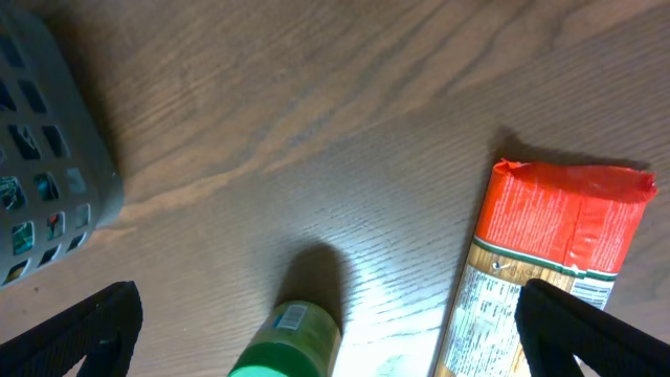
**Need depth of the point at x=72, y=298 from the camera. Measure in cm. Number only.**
35.6

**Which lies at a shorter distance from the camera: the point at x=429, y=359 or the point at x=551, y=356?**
point at x=551, y=356

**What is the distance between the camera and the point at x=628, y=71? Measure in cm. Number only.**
20.5

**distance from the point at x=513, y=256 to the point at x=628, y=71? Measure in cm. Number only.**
13.2

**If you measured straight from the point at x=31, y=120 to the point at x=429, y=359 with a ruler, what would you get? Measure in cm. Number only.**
34.9

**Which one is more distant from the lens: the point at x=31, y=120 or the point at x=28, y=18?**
point at x=28, y=18

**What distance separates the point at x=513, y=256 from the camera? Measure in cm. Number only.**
21.4

